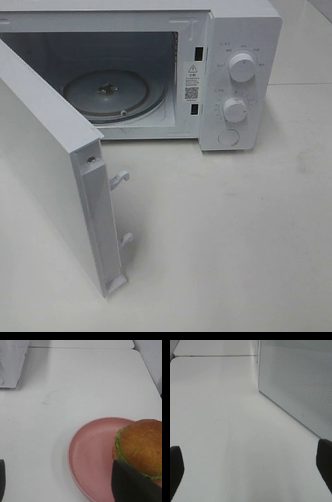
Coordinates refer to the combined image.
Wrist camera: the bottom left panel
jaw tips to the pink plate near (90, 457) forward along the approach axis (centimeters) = 23
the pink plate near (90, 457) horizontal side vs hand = right
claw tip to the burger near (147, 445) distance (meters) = 0.20
